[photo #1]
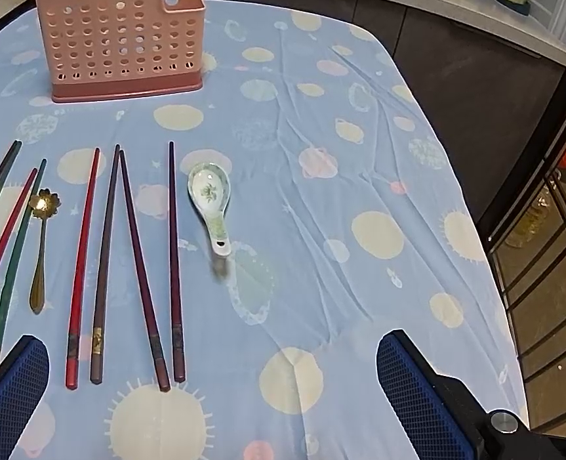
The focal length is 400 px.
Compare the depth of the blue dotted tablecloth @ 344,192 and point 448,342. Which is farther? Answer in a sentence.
Of the blue dotted tablecloth @ 344,192 and point 448,342, the camera is farther from the blue dotted tablecloth @ 344,192.

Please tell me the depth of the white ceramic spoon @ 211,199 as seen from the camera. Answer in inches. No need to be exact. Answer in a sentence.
The estimated depth of the white ceramic spoon @ 211,199 from the camera is 14 inches.

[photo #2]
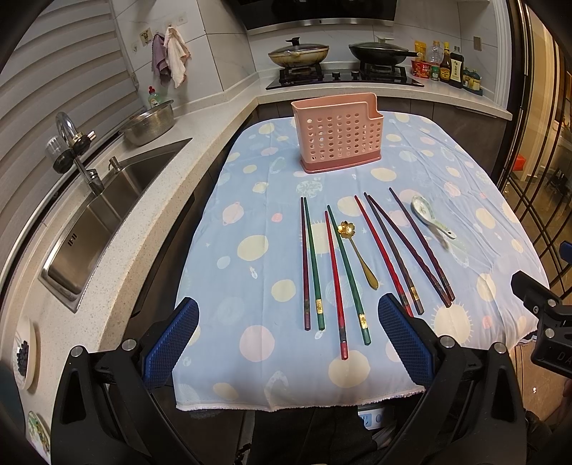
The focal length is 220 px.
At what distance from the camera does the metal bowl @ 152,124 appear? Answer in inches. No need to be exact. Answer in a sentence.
The metal bowl @ 152,124 lies at roughly 27 inches from the camera.

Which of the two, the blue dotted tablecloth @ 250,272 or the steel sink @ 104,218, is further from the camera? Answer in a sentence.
Given the blue dotted tablecloth @ 250,272 and the steel sink @ 104,218, the farther one from the lens is the steel sink.

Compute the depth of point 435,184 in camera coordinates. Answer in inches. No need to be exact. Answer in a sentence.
Relative to the camera, point 435,184 sits at a depth of 15 inches.

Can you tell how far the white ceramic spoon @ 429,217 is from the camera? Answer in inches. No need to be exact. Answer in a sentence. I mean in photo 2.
The distance from the camera to the white ceramic spoon @ 429,217 is 13 inches.

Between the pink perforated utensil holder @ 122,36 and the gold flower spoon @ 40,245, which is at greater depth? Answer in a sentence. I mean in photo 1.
Between the gold flower spoon @ 40,245 and the pink perforated utensil holder @ 122,36, the one that lies farther from the camera is the pink perforated utensil holder.

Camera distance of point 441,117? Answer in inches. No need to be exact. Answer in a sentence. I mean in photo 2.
The distance from the camera to point 441,117 is 28 inches.

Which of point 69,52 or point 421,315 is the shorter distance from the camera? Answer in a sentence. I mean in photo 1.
Comparing point 69,52 and point 421,315, the smaller distance from the camera belongs to point 421,315.

